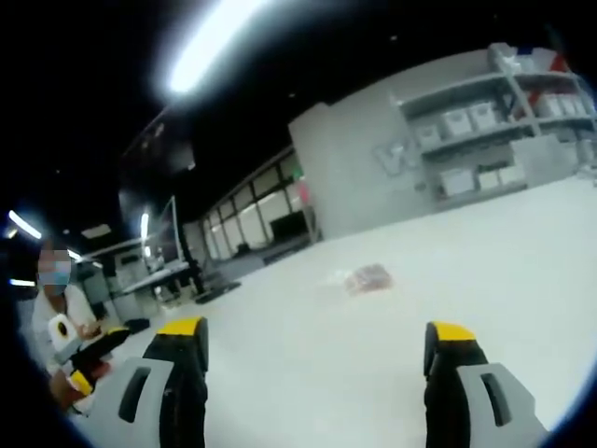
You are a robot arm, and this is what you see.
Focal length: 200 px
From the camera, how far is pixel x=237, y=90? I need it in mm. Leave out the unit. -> 1838
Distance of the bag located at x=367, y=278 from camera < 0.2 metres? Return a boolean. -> false
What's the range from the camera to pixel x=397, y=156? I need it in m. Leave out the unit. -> 2.311
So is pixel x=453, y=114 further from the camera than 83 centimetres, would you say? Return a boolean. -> true
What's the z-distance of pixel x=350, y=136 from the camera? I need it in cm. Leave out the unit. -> 255.4
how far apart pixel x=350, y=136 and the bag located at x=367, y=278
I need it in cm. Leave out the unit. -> 270.2
